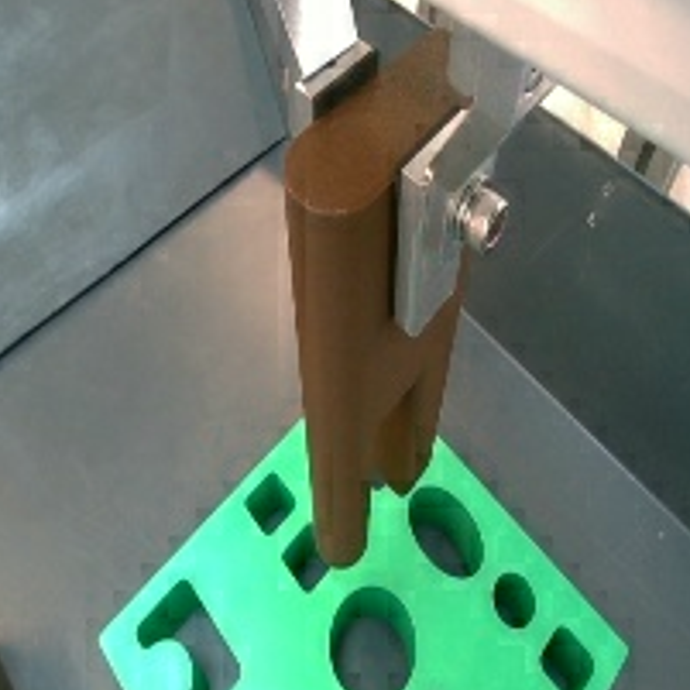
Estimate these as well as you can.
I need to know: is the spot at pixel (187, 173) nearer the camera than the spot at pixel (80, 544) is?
No

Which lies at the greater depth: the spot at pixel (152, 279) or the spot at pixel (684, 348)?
The spot at pixel (152, 279) sits farther back.

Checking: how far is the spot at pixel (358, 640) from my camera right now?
About 36.4 centimetres.

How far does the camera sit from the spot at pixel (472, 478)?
I'd say 36.8 centimetres.

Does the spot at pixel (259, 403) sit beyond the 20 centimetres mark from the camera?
Yes

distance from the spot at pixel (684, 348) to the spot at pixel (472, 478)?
Estimated: 16.2 centimetres.

